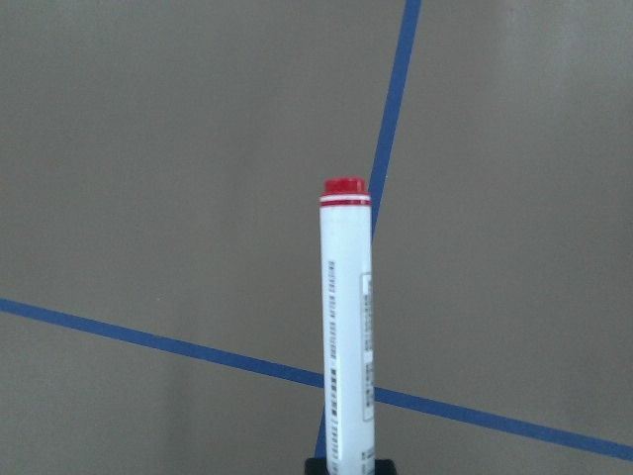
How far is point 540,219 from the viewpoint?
30.0 centimetres

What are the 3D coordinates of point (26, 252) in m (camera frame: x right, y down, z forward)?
(-0.219, 0.010, 0.345)

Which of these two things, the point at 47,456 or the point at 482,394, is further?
the point at 47,456

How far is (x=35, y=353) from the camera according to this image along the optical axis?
348 millimetres

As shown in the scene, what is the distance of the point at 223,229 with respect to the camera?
32.6 cm

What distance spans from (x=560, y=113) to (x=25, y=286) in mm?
398

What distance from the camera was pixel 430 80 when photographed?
30.4 cm

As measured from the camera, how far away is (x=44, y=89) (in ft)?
1.104

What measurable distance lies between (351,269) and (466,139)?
0.213m

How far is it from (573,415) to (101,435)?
0.336 meters

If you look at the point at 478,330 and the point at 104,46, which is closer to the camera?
the point at 478,330

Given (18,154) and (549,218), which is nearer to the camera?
(549,218)

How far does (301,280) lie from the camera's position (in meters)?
0.321

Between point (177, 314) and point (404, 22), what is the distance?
0.255m

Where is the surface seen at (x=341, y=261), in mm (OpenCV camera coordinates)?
(7, 6, 124)

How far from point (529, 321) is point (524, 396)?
0.167ft

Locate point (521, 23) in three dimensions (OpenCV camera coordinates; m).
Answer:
(0.132, -0.140, 0.295)

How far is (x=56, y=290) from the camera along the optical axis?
0.343m

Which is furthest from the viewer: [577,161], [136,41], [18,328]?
[18,328]

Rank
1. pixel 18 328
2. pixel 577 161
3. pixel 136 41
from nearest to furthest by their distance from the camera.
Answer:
pixel 577 161 → pixel 136 41 → pixel 18 328

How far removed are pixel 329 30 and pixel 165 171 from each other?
15.0 centimetres

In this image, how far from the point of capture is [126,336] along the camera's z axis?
33.8cm

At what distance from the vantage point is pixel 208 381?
332mm
